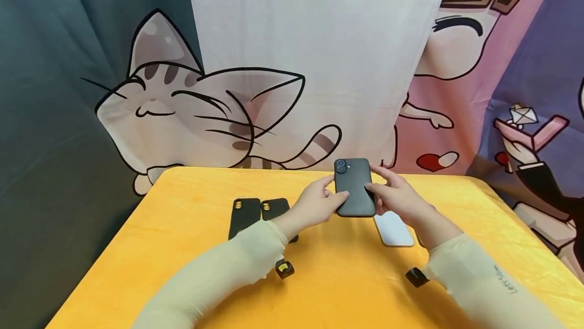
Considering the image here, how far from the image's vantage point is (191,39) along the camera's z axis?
1.819ft

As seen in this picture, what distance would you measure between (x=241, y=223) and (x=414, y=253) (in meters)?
0.402

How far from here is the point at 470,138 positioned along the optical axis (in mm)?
704

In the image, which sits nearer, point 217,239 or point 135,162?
point 217,239

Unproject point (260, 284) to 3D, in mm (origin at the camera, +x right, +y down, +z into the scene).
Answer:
(-63, 265, 493)

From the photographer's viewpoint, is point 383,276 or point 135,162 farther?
point 135,162

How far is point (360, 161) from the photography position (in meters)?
0.549

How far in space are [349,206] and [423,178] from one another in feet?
1.398

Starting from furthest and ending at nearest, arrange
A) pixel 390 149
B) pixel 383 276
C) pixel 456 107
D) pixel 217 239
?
1. pixel 390 149
2. pixel 456 107
3. pixel 217 239
4. pixel 383 276

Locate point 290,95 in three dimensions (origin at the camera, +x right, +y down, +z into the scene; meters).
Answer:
(-0.004, -0.197, 0.636)

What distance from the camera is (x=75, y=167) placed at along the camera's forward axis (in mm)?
486

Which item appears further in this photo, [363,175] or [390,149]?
[390,149]

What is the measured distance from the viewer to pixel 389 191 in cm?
45.8

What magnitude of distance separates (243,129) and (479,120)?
0.619 m

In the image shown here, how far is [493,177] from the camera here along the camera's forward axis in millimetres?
742

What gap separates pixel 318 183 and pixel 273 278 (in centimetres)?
23.1

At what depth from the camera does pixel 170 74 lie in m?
0.624

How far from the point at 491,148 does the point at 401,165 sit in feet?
0.733

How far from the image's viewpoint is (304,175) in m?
0.793

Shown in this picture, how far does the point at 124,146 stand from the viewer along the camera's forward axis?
1.984 feet

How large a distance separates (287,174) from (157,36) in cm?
52.8

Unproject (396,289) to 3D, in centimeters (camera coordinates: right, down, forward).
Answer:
(20.4, 27.0, 49.6)

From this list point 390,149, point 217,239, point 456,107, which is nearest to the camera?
point 217,239
